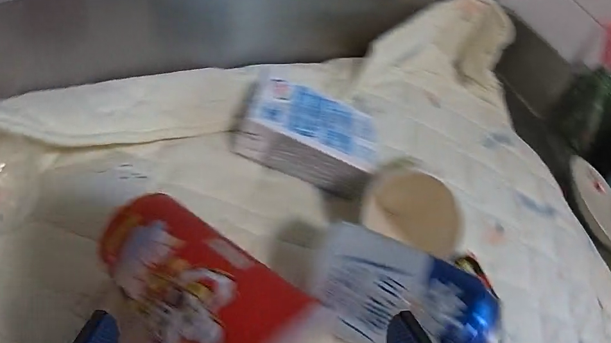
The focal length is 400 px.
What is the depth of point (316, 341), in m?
0.237
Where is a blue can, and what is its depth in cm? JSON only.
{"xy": [468, 309], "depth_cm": 18.1}
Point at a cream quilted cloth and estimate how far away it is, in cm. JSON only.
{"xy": [58, 309], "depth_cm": 20.4}
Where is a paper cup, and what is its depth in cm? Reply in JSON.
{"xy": [414, 210], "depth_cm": 24.5}
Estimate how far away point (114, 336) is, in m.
0.108
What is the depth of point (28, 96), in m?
0.241
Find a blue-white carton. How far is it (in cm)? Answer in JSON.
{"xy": [308, 130], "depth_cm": 28.2}
